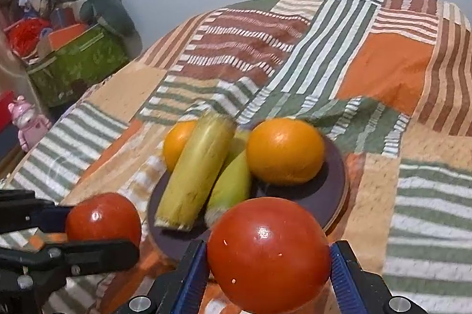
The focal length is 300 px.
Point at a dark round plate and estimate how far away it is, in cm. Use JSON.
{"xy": [324, 194], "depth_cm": 24.8}
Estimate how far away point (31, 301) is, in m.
0.078
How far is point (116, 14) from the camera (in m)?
1.238
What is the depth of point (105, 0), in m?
1.171
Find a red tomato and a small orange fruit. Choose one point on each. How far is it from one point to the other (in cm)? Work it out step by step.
Red tomato: at (266, 251), depth ≈ 10.0 cm
Small orange fruit: at (284, 150), depth ≈ 23.3 cm
Difference across the image ≈ 4.9 cm
Depth difference = 23.3 - 10.0 = 13.3 cm
Distance = √(difference across the image² + depth difference²) = √(4.9² + 13.3²) = 14.2 cm
